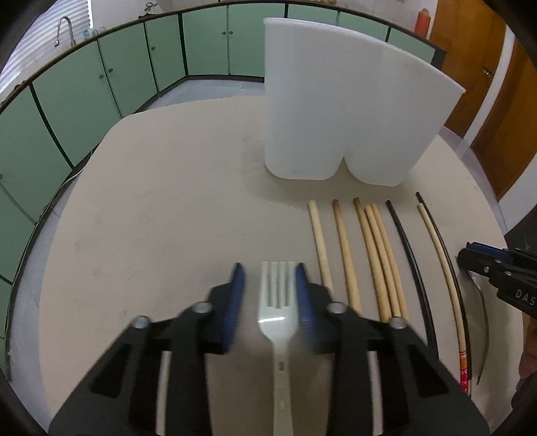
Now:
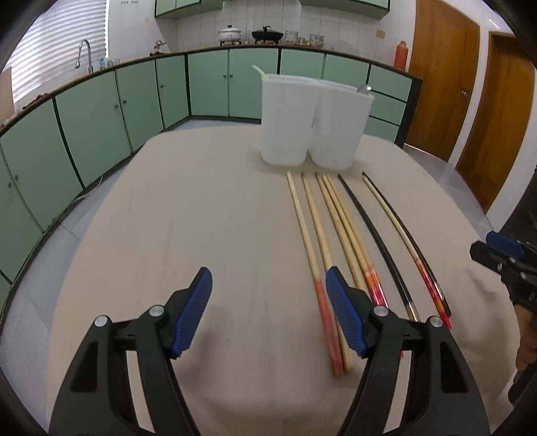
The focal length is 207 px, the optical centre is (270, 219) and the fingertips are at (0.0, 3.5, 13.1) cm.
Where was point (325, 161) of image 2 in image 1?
[370, 176]
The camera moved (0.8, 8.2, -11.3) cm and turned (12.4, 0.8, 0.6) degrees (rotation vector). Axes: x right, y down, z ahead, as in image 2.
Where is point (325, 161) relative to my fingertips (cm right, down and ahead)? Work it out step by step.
In image 1: (370, 176)
Lens distortion: significant, but it mostly cancels in the depth
With the camera's turn undone = (370, 176) rotated by (-12.4, -0.8, -0.6) degrees = (364, 221)
Shift in y = 221 − 161 = 60 px
Pixels from centre = 221 − 219 = 2 px
Depth = (focal length × move down − pixels from centre × move ahead) ÷ shift = (207 × 8.2 − 2 × (-11.3)) ÷ 60 = (1697.4 − (-22.6)) ÷ 60 = 1720 ÷ 60 = 28.7 cm
Right of the camera ≈ 8.2 cm
Down from the camera ≈ -8.6 cm
Offset = (right, down, depth) − fingertips = (8.2, -8.6, 28.7) − (0.0, 3.5, 13.1) = (8.2, -12.1, 15.6) cm
Would the fingertips close on that exact spot? no
